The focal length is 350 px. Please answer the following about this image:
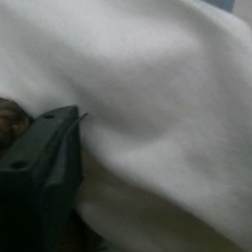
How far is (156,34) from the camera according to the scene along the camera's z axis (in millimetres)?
87

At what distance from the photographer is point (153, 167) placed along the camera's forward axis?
9.0cm

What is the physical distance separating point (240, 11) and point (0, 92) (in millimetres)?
70

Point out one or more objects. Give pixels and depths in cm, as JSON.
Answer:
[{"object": "cloth", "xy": [162, 122], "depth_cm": 8.9}]

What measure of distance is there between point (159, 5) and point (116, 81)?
23 millimetres

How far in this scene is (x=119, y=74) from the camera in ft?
0.285

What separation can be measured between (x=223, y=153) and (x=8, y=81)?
0.063m

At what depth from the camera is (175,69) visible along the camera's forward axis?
8.5 centimetres

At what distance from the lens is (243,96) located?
0.081 m

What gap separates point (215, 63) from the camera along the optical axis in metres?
0.083

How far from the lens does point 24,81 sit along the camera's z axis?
0.101 meters

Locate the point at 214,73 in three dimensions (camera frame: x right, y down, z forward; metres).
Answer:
(0.022, -0.013, 0.083)

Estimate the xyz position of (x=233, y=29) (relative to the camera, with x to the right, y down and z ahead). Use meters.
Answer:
(0.025, -0.023, 0.080)

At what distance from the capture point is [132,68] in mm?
86
